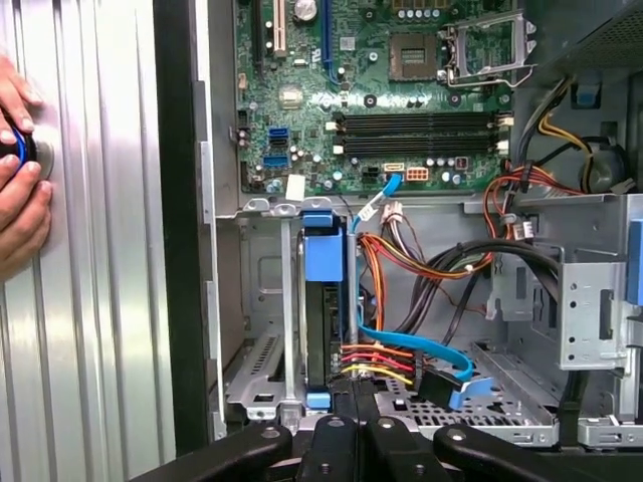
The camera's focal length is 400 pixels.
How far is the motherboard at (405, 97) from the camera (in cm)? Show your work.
Physical span ~ 24.5 cm
Endpoints: (237, 97), (510, 97)
Span in pixels = 510 - 237 = 273 px
Depth = focal length * physical span / span in pixels = 400 * 24.5 / 273 = 35.9 cm
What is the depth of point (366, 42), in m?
0.354
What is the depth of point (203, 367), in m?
0.220
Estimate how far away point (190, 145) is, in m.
0.211
